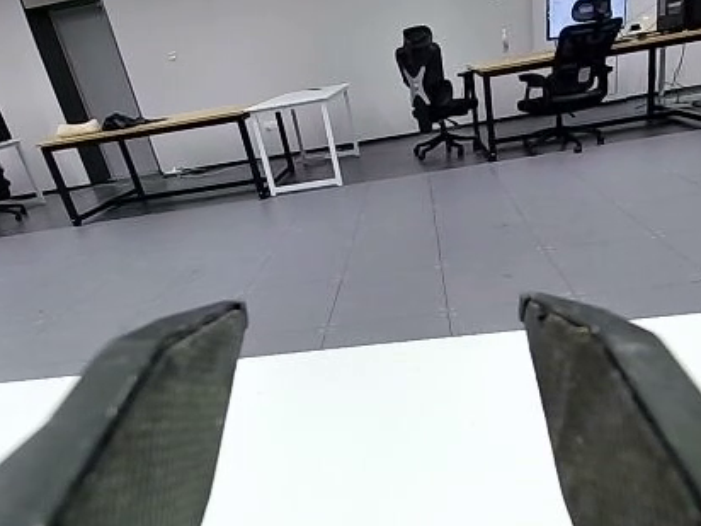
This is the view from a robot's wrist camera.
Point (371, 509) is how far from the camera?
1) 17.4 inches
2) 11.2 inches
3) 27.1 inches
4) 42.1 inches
2
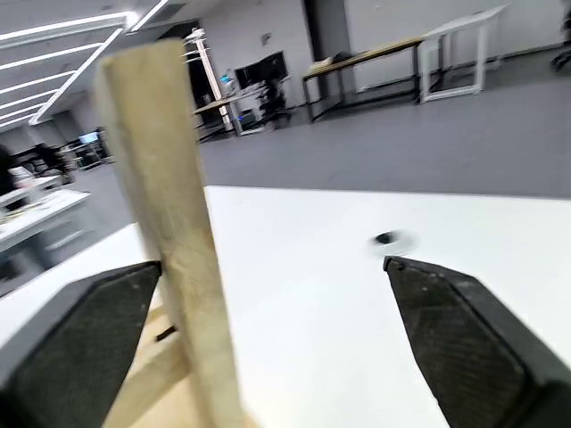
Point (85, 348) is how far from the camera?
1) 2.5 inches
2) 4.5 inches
1
